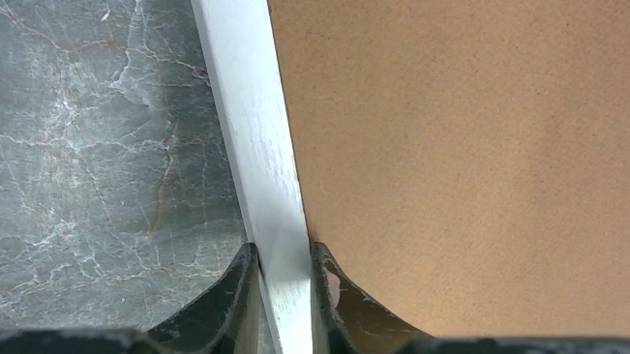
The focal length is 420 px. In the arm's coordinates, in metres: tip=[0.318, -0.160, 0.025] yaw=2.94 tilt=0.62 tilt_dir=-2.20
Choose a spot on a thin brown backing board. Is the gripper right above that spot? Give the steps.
Thin brown backing board: pixel (491, 84)
Where the gripper would land: (283, 249)
Gap right in the image ≈ 0.077 m
Gap up in the image ≈ 0.057 m
Image right, in the arm's axes = (cos(yaw), sin(yaw)) = (cos(2.94), sin(2.94)) = (-0.980, 0.200)
Image up, in the arm's axes = (-sin(yaw), cos(yaw)) = (-0.200, -0.980)
Move = gap right * image right + gap up * image up = 0.077 * (-0.980, 0.200) + 0.057 * (-0.200, -0.980) = (-0.087, -0.040) m
Goal = tip + move = (0.318, -0.160) + (-0.087, -0.040) = (0.231, -0.200) m
Distance to move = sqrt((-0.087)^2 + (-0.040)^2) = 0.096 m
Lined up (within 0.02 m)? 0.096 >= 0.02, so no
